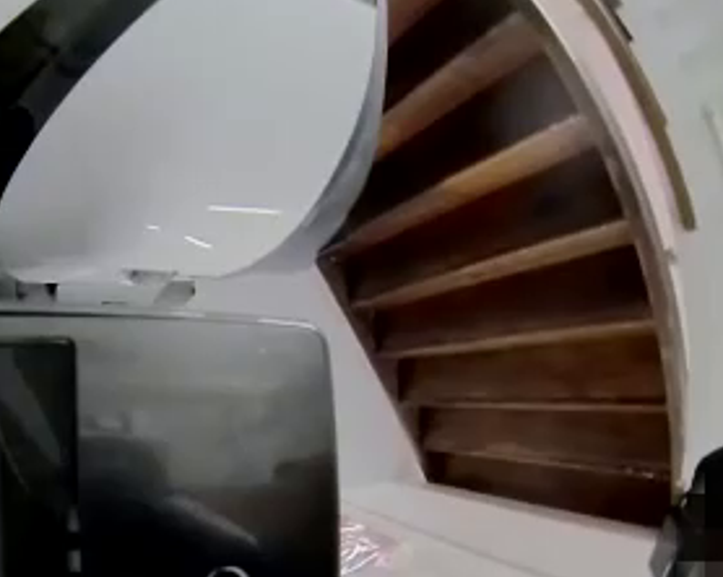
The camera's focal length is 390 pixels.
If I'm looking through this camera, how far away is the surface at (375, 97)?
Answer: 42.6 cm.
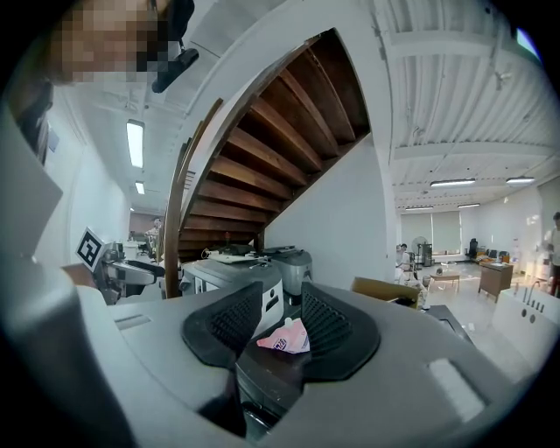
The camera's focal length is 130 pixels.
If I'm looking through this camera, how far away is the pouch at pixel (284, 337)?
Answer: 32.9 cm.
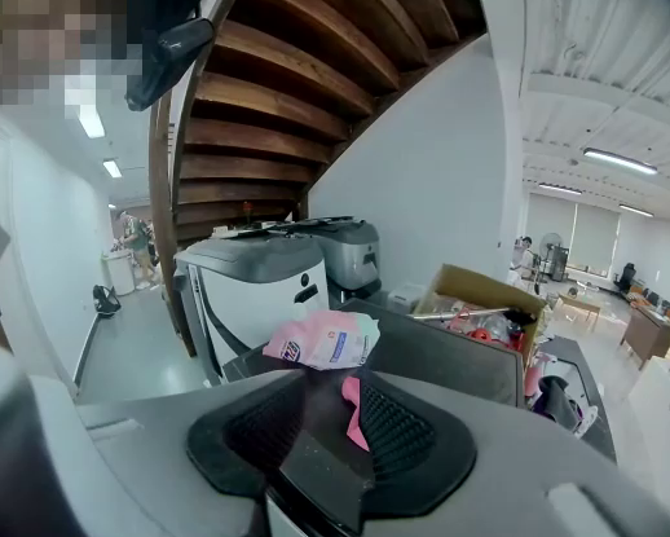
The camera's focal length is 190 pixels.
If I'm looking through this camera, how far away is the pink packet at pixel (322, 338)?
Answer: 35.4 cm.
